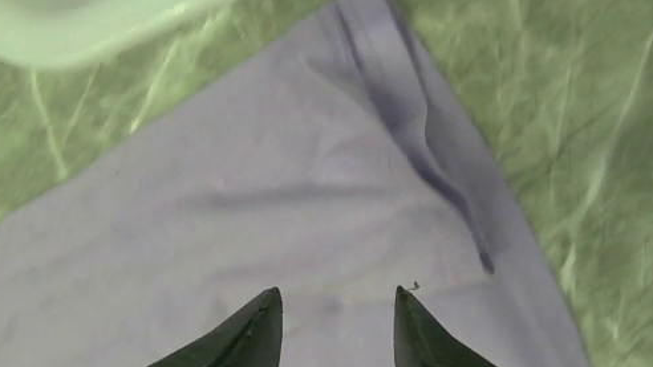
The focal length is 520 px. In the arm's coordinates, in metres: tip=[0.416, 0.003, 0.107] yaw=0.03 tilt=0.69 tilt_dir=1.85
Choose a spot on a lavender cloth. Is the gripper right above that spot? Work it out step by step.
Lavender cloth: at (327, 175)
Going straight down, the gripper lands at: (385, 238)
Offset right in the image ≈ -0.026 m
Offset up in the image ≈ 0.028 m
Image right, in the arm's axes = (cos(yaw), sin(yaw)) = (cos(0.03), sin(0.03)) = (1.000, 0.030)
Image up, in the arm's axes = (-sin(yaw), cos(yaw)) = (-0.030, 1.000)
Move = offset right × image right + offset up × image up = -0.026 × (1.000, 0.030) + 0.028 × (-0.030, 1.000) = (-0.027, 0.027) m
Target = tip + move = (0.416, 0.003) + (-0.027, 0.027) = (0.389, 0.030) m
Distance to move = √((-0.027)² + 0.027²) = 0.038 m
Lined up (within 0.02 m)? 0.038 ≥ 0.02, so no
